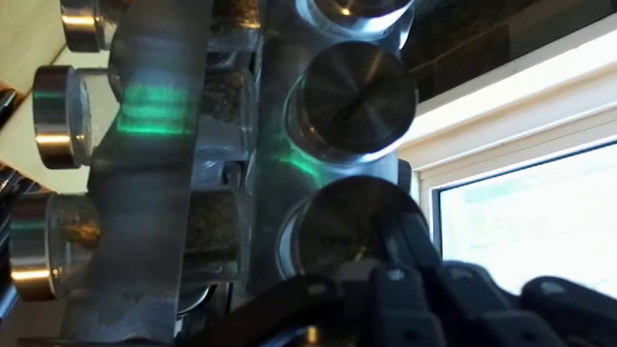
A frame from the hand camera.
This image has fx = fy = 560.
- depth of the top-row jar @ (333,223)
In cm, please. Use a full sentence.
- Relative to the camera, the top-row jar @ (333,223) sits at a depth of 17.2cm.
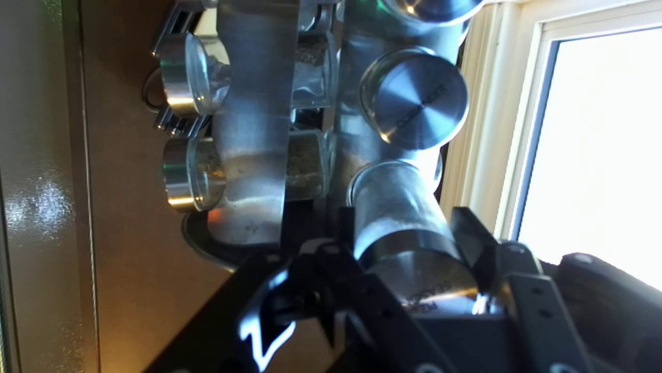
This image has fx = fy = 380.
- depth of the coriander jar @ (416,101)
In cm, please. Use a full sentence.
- Relative to the camera, the coriander jar @ (416,101) sits at a depth of 19.5cm.
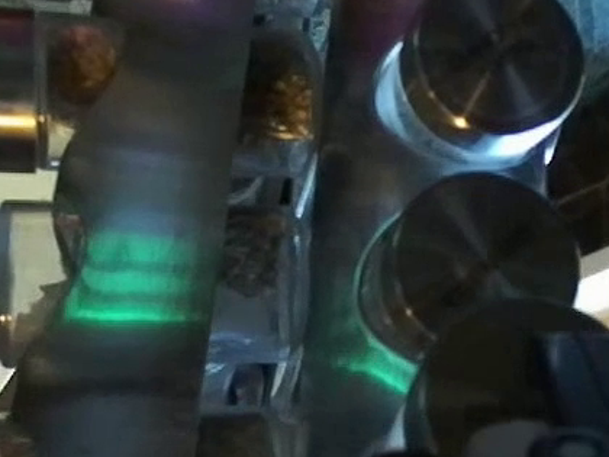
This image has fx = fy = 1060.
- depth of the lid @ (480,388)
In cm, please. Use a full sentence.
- Relative to the camera, the lid @ (480,388) sits at a depth of 16.8cm.
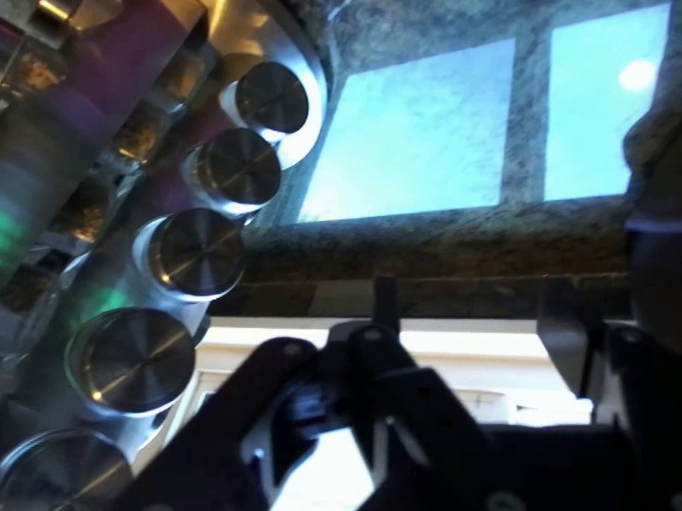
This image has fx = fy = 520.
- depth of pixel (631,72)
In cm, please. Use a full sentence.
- Relative to the camera, pixel (631,72) sits at a depth of 31.9cm.
